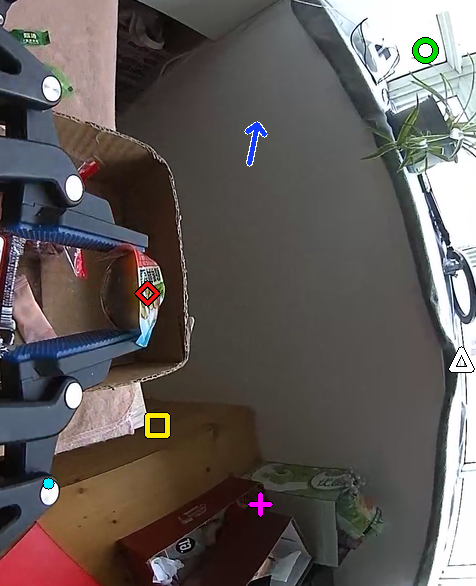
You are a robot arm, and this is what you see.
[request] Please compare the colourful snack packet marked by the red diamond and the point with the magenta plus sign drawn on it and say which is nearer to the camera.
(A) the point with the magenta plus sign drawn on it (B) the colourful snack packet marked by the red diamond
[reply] B
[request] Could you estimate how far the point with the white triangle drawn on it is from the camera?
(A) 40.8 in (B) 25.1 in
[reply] A
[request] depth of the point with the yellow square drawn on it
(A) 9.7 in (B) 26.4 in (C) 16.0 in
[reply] B
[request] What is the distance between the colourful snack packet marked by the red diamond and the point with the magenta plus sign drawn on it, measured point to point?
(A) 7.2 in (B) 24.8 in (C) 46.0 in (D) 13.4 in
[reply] B
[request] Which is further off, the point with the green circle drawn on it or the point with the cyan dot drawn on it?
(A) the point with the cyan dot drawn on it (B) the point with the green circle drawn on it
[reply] B
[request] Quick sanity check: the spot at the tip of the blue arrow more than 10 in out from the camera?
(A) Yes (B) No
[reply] A
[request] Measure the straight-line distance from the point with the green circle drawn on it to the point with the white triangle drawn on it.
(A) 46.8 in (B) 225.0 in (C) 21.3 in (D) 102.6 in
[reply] A
